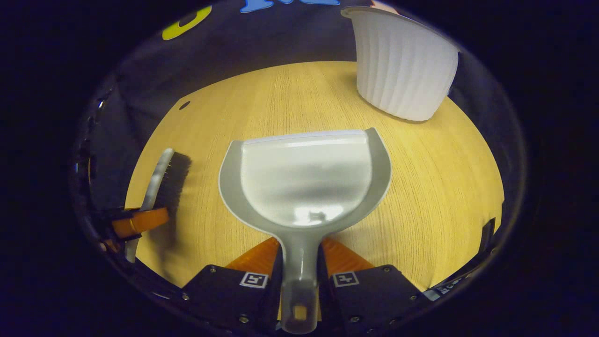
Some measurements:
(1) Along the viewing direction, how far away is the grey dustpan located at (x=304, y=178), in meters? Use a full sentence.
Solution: From where the picture was taken, the grey dustpan located at (x=304, y=178) is about 0.174 m away.
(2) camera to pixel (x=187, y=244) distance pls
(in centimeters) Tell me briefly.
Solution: Along the camera's viewing axis, pixel (x=187, y=244) is 15.8 cm out.
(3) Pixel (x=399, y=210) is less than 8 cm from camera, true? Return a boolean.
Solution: false
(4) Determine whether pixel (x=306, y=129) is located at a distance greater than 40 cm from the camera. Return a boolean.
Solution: false
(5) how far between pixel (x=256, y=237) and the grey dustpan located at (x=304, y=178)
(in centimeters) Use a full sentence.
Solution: distance from pixel (x=256, y=237) to the grey dustpan located at (x=304, y=178) is roughly 10.1 cm
